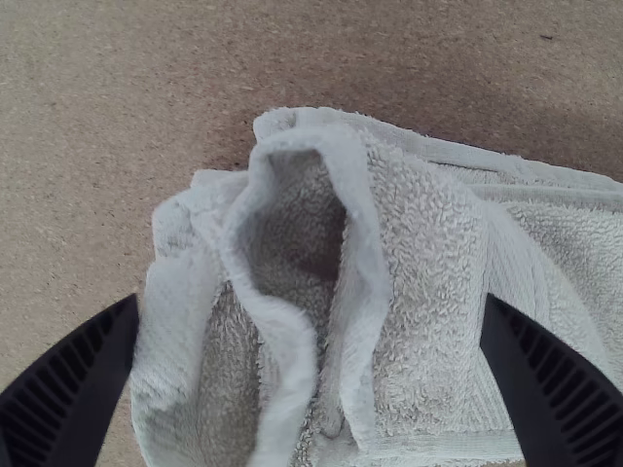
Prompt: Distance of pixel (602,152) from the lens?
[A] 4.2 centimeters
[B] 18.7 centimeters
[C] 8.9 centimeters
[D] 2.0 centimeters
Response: B

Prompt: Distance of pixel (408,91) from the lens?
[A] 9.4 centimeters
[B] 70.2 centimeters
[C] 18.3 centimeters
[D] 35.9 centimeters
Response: C

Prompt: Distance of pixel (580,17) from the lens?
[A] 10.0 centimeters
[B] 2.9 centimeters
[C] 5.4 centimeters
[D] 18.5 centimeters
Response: D

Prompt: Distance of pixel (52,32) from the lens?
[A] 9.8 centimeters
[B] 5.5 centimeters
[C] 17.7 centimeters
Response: C

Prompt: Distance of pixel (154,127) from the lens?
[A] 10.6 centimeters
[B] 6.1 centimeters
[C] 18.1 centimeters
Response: C

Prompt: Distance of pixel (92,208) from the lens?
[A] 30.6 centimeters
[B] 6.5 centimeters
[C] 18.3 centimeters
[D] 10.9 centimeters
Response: C

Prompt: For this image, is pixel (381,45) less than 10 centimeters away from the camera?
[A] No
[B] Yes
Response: A

